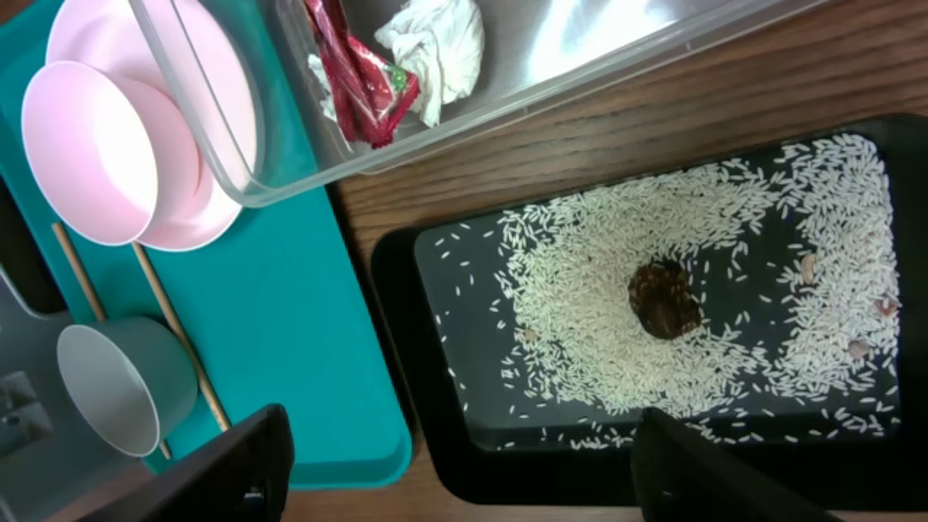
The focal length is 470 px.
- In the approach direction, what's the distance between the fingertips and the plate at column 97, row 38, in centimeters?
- 29 cm
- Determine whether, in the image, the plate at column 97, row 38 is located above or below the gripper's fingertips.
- above
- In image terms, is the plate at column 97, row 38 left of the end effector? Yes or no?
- yes
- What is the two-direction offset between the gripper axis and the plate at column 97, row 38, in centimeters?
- left by 26 cm, up by 8 cm
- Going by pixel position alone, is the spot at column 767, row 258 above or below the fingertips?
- above
